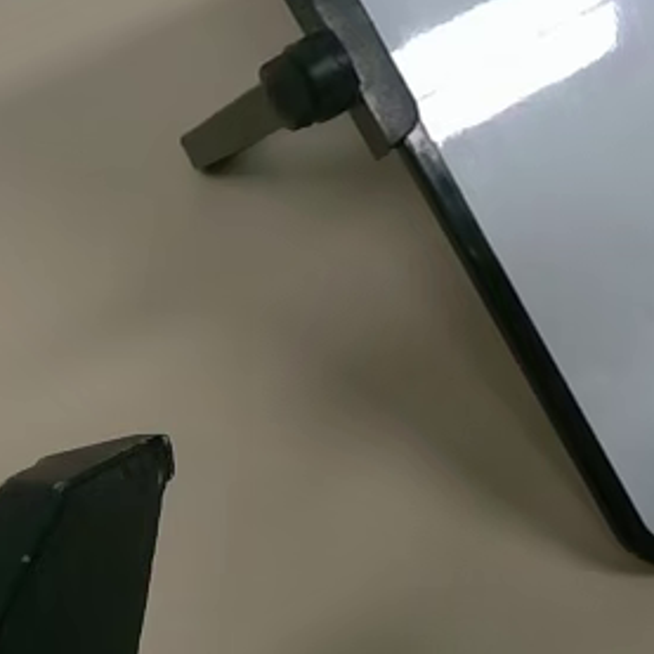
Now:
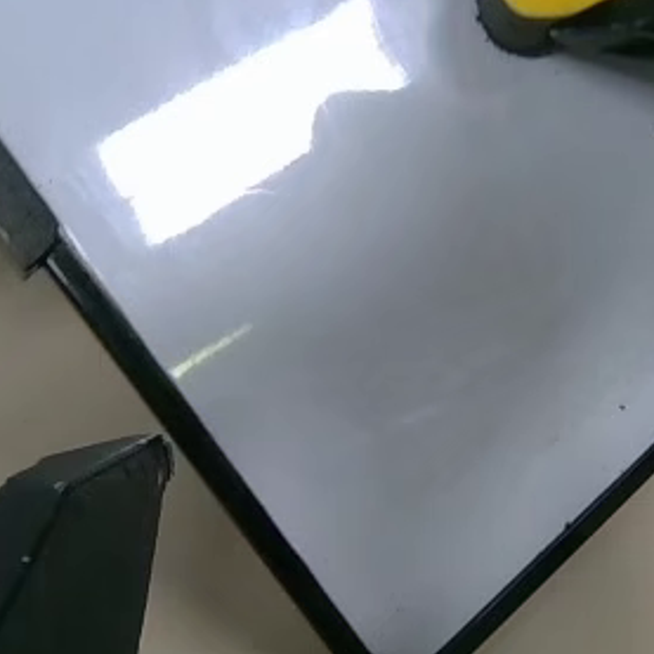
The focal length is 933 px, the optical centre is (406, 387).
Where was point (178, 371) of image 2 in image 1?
[501, 252]
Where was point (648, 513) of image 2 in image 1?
out of view
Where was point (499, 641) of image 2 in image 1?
out of view
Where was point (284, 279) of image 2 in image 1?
[594, 180]
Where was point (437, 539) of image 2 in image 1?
out of view
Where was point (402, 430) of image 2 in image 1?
out of view
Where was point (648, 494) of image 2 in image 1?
out of view
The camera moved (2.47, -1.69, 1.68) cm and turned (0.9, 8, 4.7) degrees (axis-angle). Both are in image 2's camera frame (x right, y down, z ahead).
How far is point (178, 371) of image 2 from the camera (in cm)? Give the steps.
Same point in image 1: (501, 252)
Lens distortion: small
With the camera's turn undone = (501, 252) rotated by (-0.9, -8, -4.7) degrees = (360, 265)
Shift in x = 360 - 178 = 182 px
Pixels from centre = 360 - 406 = -46 px
Depth = (focal length × move right - pixels from centre × move ahead) / shift = (933 × 2.47 - (-46) × 1.68) / 182 = (2304.51 - (-77.28)) / 182 = 2381.79 / 182 = 13.1 cm
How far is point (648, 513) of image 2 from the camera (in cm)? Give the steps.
Same point in image 1: out of view, so can't triangulate
Depth ≈ 16.8 cm
